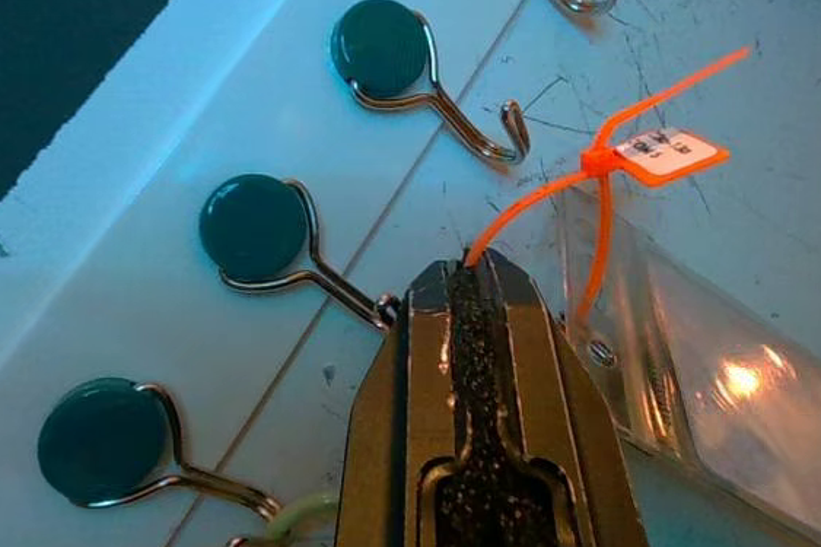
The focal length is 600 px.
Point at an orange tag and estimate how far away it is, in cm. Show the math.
Pixel: (658, 156)
Edges: (624, 169), (703, 140)
Span in the image = sqrt((703 - 624)**2 + (169 - 140)**2) = 84 px
Actual span ~ 1.4 cm
Distance from the camera = focal length * actual span / span in the image = 600 * 1.4 / 84 = 10.0 cm
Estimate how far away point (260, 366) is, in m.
0.110
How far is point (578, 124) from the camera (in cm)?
13.5
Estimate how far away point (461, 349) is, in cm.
7.9
